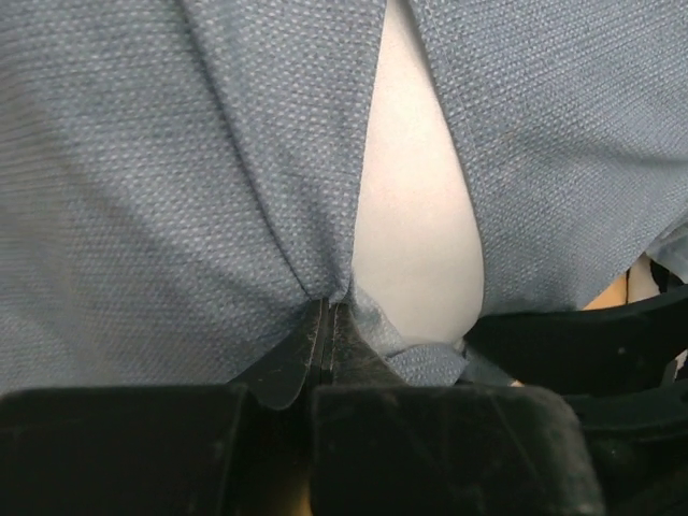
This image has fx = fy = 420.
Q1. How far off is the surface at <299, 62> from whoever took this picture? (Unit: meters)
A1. 0.123 meters

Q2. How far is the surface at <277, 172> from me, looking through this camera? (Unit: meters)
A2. 0.126 meters

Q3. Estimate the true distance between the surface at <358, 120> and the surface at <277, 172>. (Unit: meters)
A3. 0.029 meters

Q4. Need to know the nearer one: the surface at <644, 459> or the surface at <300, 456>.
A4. the surface at <300, 456>

